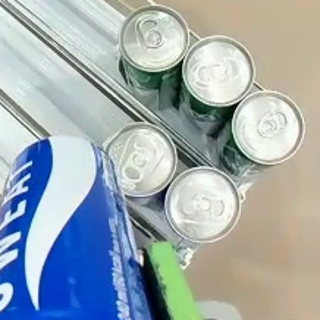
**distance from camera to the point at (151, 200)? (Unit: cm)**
Estimated at 38.5 centimetres.

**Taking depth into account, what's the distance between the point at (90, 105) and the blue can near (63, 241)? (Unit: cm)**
Around 38.7 centimetres, point to point.

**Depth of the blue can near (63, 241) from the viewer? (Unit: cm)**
13.2 centimetres or so.

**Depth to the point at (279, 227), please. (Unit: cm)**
Approximately 50.2 centimetres.

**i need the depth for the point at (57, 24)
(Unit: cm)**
52.0 centimetres.

